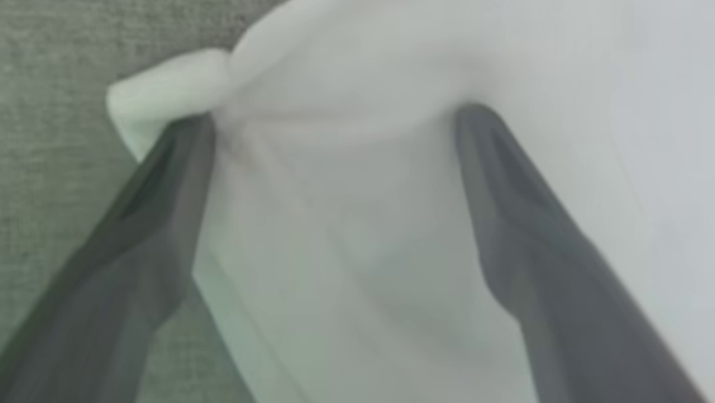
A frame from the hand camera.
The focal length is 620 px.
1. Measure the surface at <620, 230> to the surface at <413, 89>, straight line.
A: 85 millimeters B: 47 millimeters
B
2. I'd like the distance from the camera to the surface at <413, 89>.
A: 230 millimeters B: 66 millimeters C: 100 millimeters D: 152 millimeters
C
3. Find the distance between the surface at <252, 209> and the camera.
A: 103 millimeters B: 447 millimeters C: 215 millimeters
A
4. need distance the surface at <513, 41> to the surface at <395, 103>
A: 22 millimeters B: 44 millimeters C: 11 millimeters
A
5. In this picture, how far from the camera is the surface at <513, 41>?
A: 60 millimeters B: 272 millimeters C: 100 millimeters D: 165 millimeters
C
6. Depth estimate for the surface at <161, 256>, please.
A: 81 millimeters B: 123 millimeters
A
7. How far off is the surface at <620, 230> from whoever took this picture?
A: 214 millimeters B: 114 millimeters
B
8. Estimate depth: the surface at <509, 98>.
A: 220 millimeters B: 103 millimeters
B
